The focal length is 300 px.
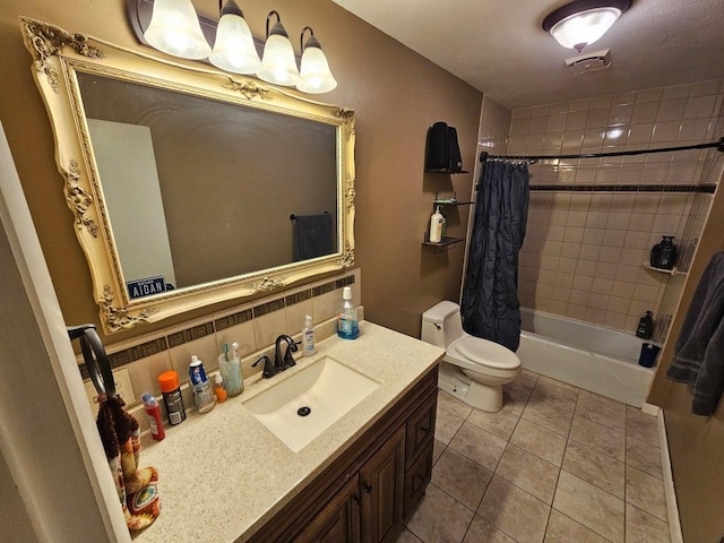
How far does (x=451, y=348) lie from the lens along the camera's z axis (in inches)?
85.3

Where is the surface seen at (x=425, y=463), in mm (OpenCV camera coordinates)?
(306, 919, 1439)

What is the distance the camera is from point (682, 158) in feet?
7.16

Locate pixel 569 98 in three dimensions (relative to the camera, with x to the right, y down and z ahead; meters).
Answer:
(1.66, -1.38, 2.40)

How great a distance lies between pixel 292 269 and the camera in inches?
48.7

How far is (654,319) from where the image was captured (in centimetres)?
246

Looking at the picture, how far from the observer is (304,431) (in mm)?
1071

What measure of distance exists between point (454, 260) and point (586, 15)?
156cm

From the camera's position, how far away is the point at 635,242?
2.46 metres

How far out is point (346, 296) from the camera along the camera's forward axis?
1409 millimetres

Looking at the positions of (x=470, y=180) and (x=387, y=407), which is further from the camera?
(x=470, y=180)

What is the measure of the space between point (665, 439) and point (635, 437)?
0.14 metres

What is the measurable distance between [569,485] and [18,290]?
2242 millimetres

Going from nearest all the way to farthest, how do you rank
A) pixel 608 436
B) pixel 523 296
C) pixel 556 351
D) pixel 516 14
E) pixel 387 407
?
pixel 387 407 → pixel 516 14 → pixel 608 436 → pixel 556 351 → pixel 523 296

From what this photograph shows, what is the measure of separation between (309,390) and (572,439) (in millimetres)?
1767

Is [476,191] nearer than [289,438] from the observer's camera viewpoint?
No

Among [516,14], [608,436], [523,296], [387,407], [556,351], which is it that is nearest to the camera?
[387,407]

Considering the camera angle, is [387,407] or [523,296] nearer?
[387,407]

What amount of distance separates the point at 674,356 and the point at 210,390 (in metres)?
2.04

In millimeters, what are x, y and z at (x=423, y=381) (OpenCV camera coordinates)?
(259, 464, 1262)

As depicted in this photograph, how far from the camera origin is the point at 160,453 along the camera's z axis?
836 millimetres

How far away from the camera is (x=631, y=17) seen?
4.22 ft

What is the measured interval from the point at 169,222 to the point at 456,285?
85.3 inches
